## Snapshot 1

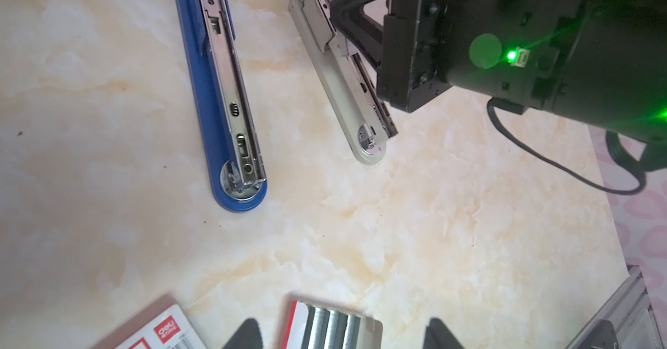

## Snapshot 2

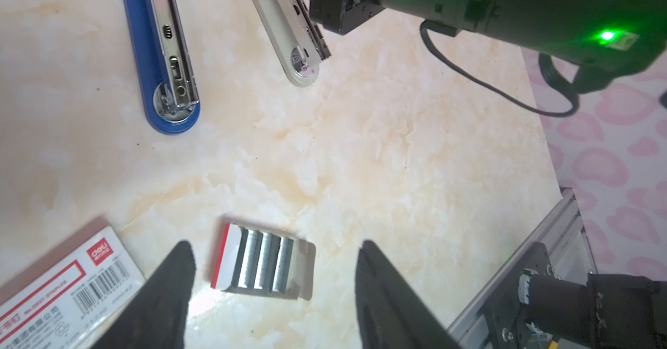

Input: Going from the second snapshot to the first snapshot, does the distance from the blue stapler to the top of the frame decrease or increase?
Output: increase
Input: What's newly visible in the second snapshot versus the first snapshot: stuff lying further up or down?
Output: down
